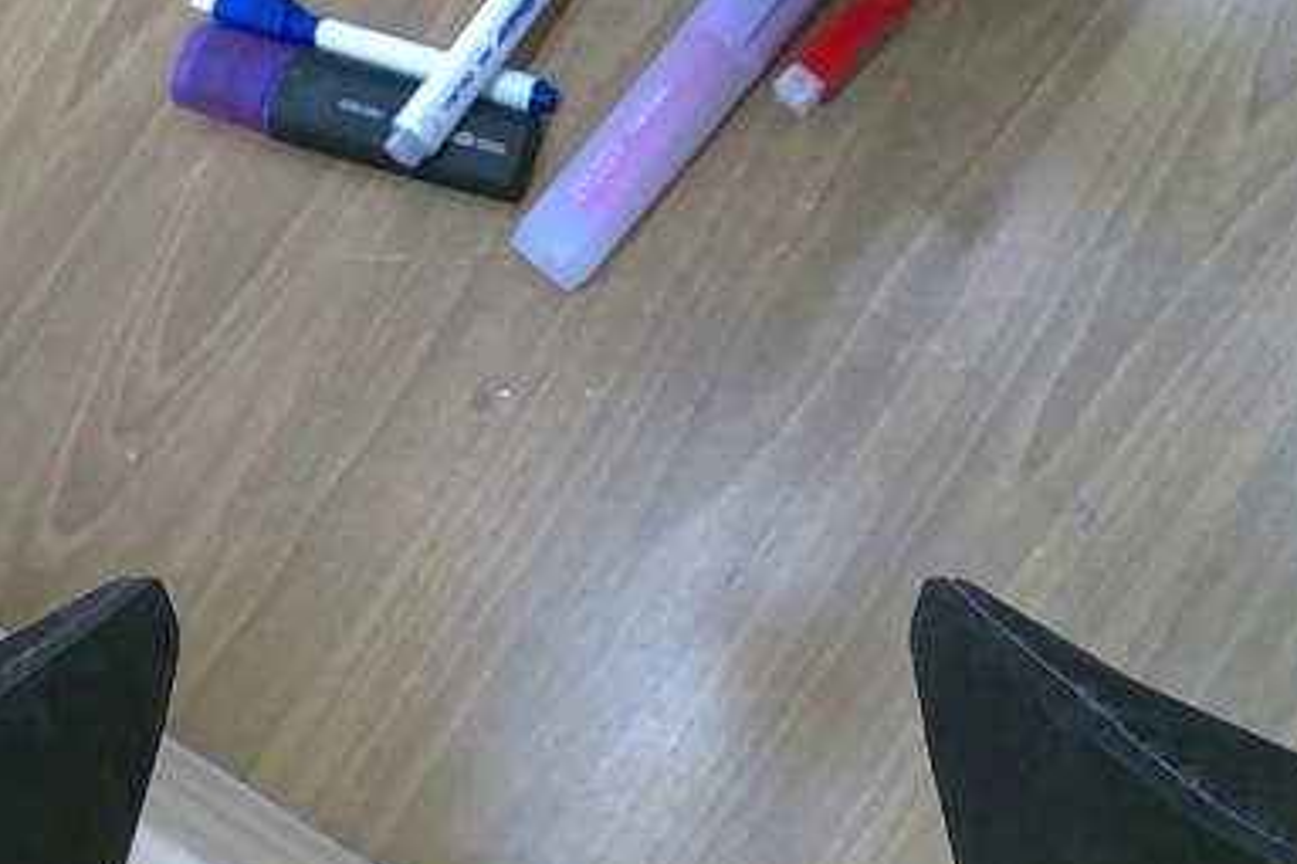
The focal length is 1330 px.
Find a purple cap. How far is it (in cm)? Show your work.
Location: (228, 69)
Edge pixels: (217, 115), (242, 35)
Size in pixels = sqrt((242 - 217)^2 + (115 - 35)^2) = 84 px
True size ≈ 2.3 cm
Distance from the camera = focal length * true size / size in pixels = 1330 * 2.3 / 84 = 36.4 cm
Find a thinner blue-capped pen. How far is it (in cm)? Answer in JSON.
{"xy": [242, 5], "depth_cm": 37.1}
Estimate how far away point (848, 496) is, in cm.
33.0
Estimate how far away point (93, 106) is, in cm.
39.7
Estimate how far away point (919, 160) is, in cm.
33.3
